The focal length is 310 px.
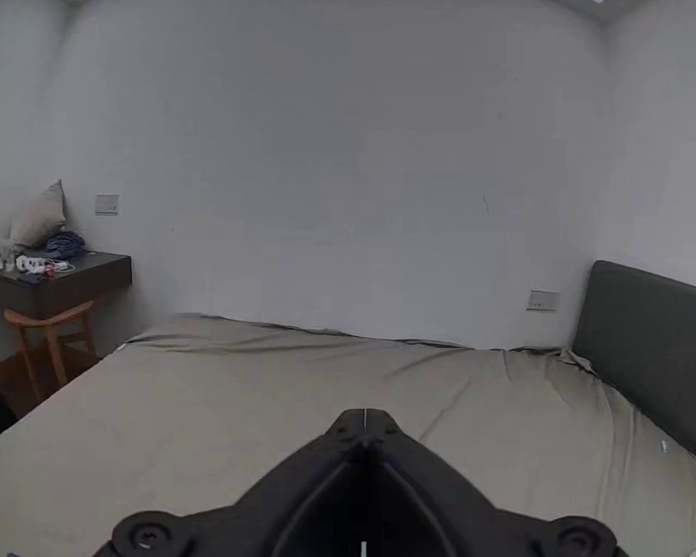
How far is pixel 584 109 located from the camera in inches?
40.57

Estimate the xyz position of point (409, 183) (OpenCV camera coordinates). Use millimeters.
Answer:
(242, -381, 1188)

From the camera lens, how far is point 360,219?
1.24 metres

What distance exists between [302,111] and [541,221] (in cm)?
112.4

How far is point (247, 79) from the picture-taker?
3.621 ft

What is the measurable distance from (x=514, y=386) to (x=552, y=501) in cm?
57.3

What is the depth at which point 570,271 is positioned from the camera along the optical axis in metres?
1.24

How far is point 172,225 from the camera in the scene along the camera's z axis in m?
1.28

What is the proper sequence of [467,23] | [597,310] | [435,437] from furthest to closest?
1. [597,310]
2. [467,23]
3. [435,437]

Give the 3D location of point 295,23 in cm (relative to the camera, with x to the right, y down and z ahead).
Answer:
(-24.2, -107.8, 102.7)

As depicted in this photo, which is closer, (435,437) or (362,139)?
(435,437)

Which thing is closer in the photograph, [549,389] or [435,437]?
[435,437]

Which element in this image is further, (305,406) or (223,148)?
(223,148)

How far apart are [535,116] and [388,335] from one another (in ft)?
3.87

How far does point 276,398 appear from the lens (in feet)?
2.48

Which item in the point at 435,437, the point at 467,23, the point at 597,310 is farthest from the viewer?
the point at 597,310

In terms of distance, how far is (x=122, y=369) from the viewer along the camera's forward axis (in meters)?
0.67

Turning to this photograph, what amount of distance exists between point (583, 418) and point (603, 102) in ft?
4.71

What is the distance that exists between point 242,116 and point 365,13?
683mm

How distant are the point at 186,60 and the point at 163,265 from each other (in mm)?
972

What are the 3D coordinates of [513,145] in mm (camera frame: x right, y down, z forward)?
(691, -567, 1115)

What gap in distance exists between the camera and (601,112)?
3.348 ft

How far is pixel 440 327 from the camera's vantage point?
52.62 inches
